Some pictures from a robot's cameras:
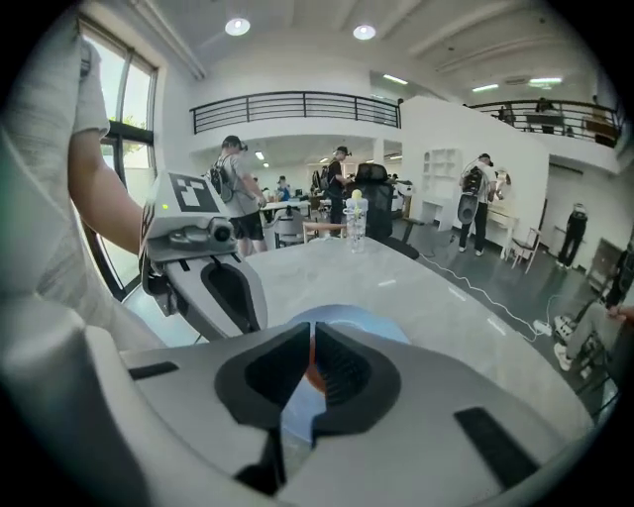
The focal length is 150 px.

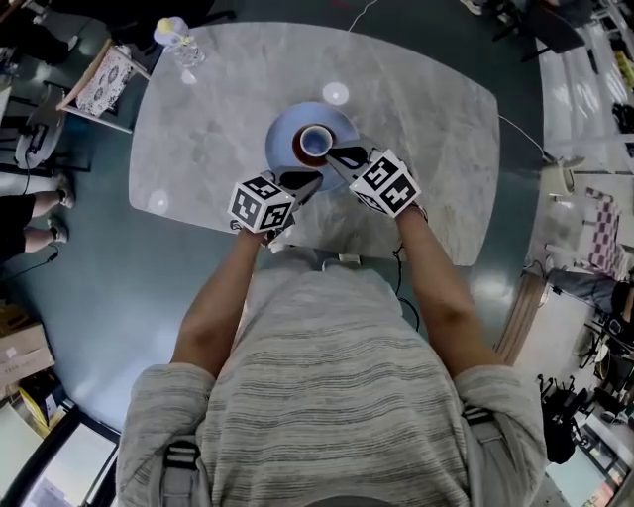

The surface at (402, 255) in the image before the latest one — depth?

53.6 cm

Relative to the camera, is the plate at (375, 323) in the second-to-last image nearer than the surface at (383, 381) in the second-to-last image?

nope

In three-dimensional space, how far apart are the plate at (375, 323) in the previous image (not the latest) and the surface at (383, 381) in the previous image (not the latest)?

25.9 cm

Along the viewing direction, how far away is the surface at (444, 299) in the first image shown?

30.8 cm

